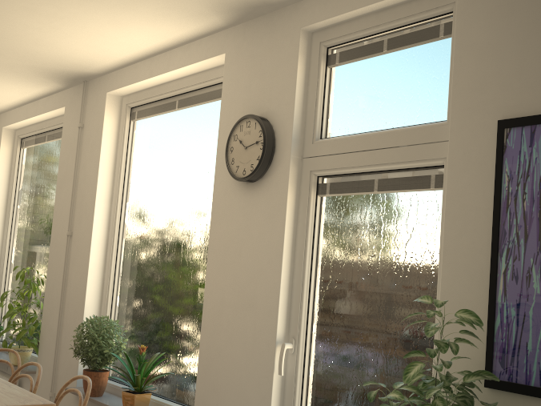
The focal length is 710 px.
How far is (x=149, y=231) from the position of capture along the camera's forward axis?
5021 mm

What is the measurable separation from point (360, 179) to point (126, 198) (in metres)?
2.46

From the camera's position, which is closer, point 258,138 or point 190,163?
point 258,138

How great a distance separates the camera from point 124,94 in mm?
5465

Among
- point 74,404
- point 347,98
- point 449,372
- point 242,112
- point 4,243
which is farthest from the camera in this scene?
point 4,243

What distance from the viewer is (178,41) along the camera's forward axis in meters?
4.56

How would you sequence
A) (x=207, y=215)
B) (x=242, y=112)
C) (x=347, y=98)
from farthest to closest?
(x=207, y=215) > (x=242, y=112) > (x=347, y=98)

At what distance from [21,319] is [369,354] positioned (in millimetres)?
4450

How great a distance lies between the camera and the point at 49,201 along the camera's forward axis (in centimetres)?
650

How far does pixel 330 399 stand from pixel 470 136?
142 centimetres

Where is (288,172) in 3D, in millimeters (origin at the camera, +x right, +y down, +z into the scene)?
(92, -156, 3648)

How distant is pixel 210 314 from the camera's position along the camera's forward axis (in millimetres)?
4015

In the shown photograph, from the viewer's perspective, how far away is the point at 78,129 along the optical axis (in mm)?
5770

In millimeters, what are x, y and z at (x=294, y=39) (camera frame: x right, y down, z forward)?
(124, -861, 3755)

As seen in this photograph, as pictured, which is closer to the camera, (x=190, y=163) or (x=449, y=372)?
(x=449, y=372)

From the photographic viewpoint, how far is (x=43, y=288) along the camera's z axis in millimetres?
6345

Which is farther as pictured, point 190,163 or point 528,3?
point 190,163

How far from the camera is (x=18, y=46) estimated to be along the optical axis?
16.2 feet

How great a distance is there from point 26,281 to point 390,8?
4.03m

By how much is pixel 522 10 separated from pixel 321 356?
1804 mm

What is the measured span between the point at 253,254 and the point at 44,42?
2220 millimetres

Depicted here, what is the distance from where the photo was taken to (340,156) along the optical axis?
11.4 ft

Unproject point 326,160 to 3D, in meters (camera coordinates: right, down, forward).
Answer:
(0.28, -0.21, 3.56)
